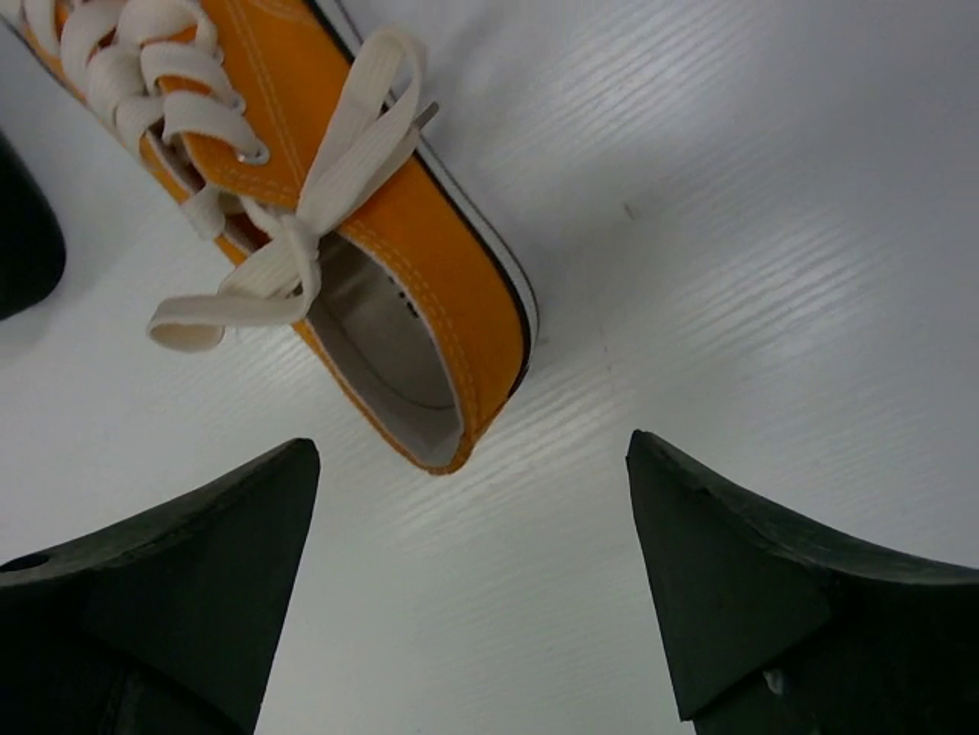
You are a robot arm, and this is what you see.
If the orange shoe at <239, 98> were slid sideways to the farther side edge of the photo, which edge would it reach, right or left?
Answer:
Right.
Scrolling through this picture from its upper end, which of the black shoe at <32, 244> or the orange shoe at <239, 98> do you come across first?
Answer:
The orange shoe.
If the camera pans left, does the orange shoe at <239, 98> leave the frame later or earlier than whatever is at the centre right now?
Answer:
Later.
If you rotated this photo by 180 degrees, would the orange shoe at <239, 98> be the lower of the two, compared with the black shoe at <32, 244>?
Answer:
Yes.
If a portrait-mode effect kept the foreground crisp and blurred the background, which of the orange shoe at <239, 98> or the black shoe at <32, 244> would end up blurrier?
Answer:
The black shoe.
